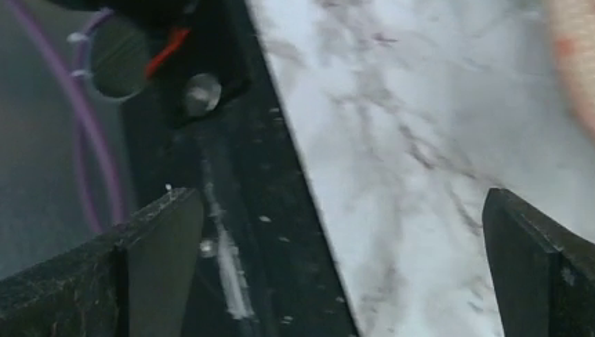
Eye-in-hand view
The spot at pixel (305, 39) lies at roughly 0.374 metres from the camera.
The spot at pixel (35, 78) appears at a camera distance of 0.526 metres.
The z-distance from the camera to the spot at pixel (541, 87) is 0.284 metres.
The range from the camera to the spot at pixel (82, 49) is 0.494 metres.
Of the spot at pixel (0, 82) and the spot at pixel (53, 212), the one in front from the camera's view is the spot at pixel (53, 212).
The camera is separated from the spot at pixel (184, 97) by 0.418 metres.
Measured in 3D, the distance from the spot at pixel (305, 39) to the spot at pixel (82, 49) is 0.214 metres.
